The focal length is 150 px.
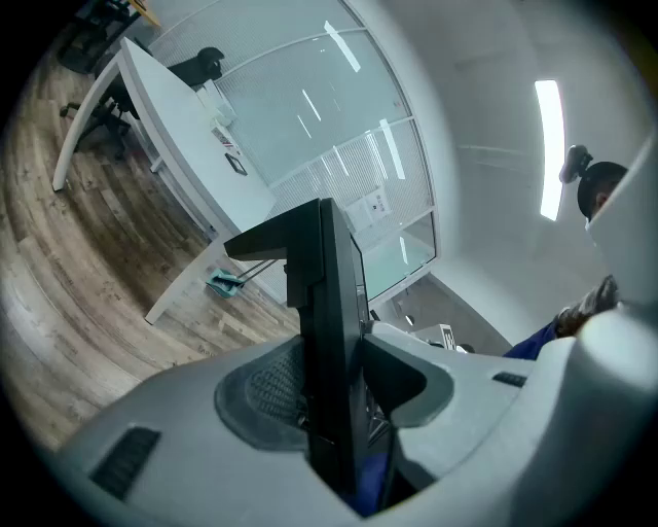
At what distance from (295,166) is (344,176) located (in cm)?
46.1

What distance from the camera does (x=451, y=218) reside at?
194.4cm

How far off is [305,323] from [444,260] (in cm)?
301.8

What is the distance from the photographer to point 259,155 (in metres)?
1.073

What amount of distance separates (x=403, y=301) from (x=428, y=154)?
348.1 centimetres

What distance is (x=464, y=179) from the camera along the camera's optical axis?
1653mm

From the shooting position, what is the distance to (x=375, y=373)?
91 millimetres

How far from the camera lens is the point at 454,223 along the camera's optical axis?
79.13 inches

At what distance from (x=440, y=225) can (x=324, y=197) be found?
174.2cm

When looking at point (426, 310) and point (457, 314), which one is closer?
point (457, 314)

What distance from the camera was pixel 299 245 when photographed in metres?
0.110

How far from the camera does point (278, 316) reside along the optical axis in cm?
170.5

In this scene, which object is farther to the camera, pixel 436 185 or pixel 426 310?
pixel 426 310

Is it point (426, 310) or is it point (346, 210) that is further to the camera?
point (426, 310)

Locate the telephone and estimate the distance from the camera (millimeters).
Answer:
[331,310], 97 millimeters

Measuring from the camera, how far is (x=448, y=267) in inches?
90.40

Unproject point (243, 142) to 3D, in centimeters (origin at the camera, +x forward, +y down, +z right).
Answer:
(97.9, -97.0, -71.2)

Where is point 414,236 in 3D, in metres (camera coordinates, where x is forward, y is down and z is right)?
(2.068, -0.370, 1.211)
